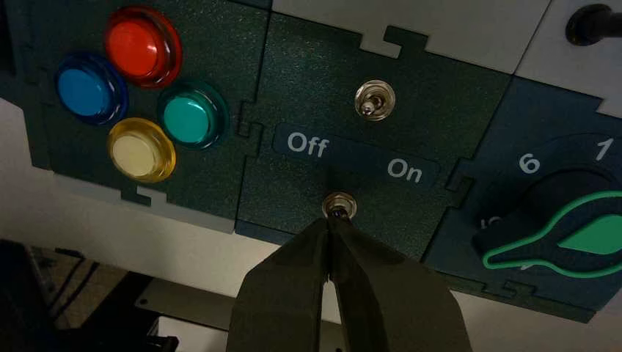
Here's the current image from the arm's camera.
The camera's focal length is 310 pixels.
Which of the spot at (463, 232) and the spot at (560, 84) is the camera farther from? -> spot at (463, 232)
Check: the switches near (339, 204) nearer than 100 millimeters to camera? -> no
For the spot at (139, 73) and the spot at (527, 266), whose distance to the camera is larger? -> spot at (527, 266)
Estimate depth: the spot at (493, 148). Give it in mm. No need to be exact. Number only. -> 136
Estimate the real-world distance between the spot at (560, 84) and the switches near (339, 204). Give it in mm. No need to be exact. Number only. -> 103
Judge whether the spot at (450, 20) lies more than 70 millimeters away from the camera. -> yes
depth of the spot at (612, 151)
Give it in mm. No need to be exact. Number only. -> 131
